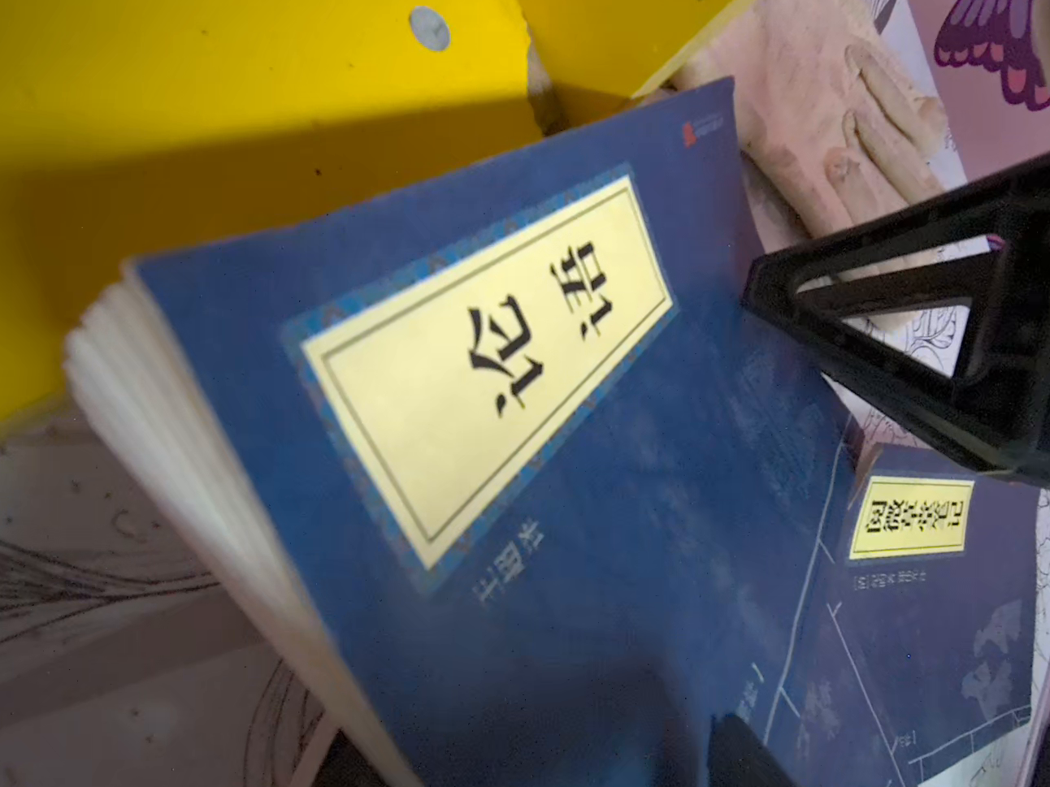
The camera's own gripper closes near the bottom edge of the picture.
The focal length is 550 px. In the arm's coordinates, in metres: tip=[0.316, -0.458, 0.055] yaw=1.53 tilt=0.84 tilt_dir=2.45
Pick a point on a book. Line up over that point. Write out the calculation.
Book: pixel (453, 405)
Going straight down, the gripper lands at: (551, 745)
Offset right in the image: about -0.025 m
Offset up in the image: about 0.051 m
Image right, in the arm's axes = (cos(yaw), sin(yaw)) = (cos(1.53), sin(1.53)) = (0.041, 0.999)
Image up, in the arm's axes = (-sin(yaw), cos(yaw)) = (-0.999, 0.041)
Move = offset right * image right + offset up * image up = -0.025 * (0.041, 0.999) + 0.051 * (-0.999, 0.041) = (-0.052, -0.023) m
Target = tip + move = (0.316, -0.458) + (-0.052, -0.023) = (0.264, -0.481) m
Distance to move = sqrt((-0.052)^2 + (-0.023)^2) = 0.057 m
Lined up before moving (within 0.02 m)? 0.057 >= 0.02, so no
